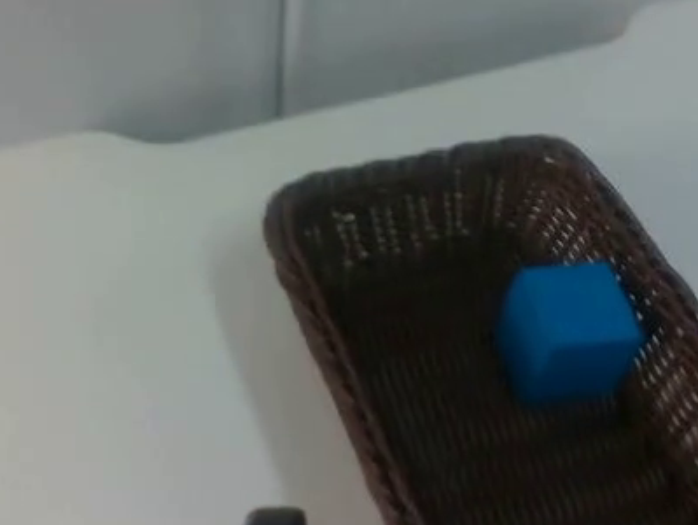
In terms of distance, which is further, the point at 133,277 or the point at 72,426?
the point at 133,277

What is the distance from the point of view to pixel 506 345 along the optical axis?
559 millimetres

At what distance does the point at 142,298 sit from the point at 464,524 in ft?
0.711

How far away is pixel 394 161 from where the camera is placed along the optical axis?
58.3 centimetres

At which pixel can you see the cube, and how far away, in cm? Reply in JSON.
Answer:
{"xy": [567, 331], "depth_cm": 51.6}

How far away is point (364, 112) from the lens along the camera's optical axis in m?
0.716

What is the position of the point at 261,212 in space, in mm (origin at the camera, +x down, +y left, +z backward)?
(-30, 53, -645)

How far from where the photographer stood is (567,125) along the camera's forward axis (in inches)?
28.56

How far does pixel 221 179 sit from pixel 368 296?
13.3cm

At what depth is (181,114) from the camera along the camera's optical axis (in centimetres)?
69.7

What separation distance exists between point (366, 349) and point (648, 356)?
0.143 metres

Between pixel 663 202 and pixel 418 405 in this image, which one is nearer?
pixel 418 405

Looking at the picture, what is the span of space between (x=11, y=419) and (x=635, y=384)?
12.38 inches

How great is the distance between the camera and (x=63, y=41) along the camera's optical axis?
0.617 metres

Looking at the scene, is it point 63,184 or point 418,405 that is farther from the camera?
point 63,184

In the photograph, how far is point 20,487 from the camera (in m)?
0.509

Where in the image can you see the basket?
(331, 317)

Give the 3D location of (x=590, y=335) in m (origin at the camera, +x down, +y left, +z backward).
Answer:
(0.035, -0.116, -0.516)

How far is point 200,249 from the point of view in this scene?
0.620 meters
